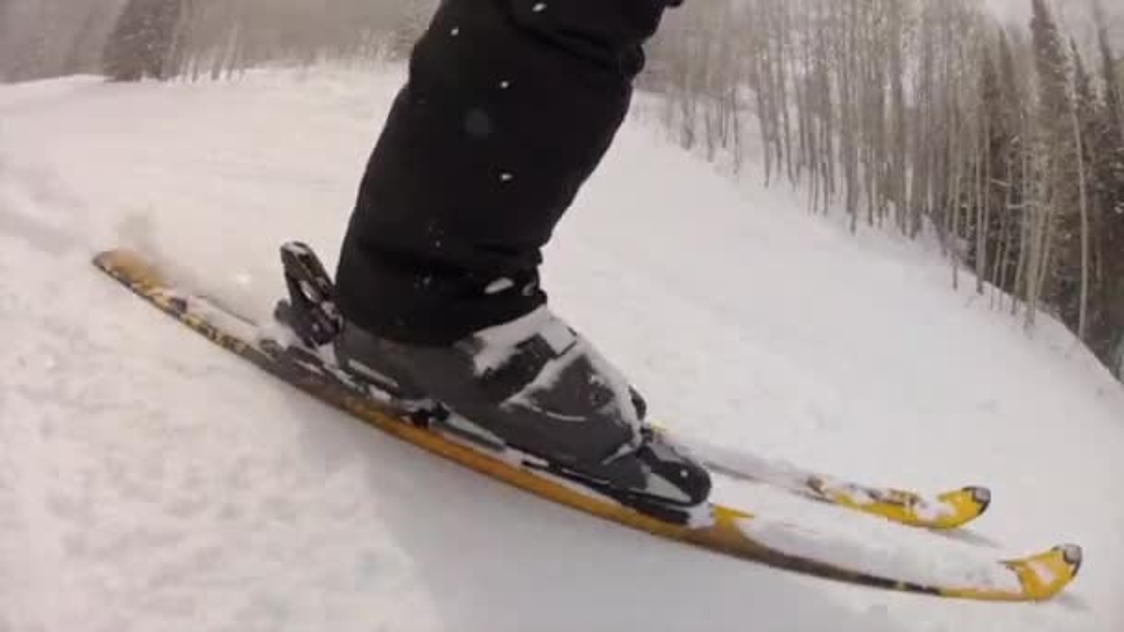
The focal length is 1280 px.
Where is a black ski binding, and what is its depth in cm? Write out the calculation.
Pixel: (307, 298)
Edge pixels: (294, 243), (320, 346)
Size in the image = sqrt((320 - 294)^2 + (346 - 243)^2) = 106 px
True size: about 11.3 cm
Depth = focal length * true size / size in the image = 1280 * 11.3 / 106 = 136.5 cm
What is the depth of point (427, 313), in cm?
119.3
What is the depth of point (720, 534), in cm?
126.0
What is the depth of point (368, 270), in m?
1.209
